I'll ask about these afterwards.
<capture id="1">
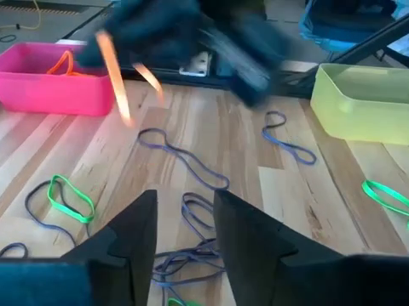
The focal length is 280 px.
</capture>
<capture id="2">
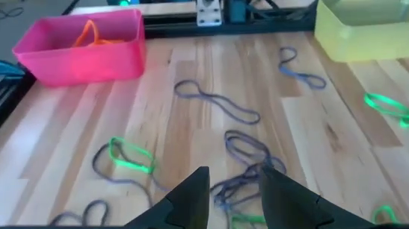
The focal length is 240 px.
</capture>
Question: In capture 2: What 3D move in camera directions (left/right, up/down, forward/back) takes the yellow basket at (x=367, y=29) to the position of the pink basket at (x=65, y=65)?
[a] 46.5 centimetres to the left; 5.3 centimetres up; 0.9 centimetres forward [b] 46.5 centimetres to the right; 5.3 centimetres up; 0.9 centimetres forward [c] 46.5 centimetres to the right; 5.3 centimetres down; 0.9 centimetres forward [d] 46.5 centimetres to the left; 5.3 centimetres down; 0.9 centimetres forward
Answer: d

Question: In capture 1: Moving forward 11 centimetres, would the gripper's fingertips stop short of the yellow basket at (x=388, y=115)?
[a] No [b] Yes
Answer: b

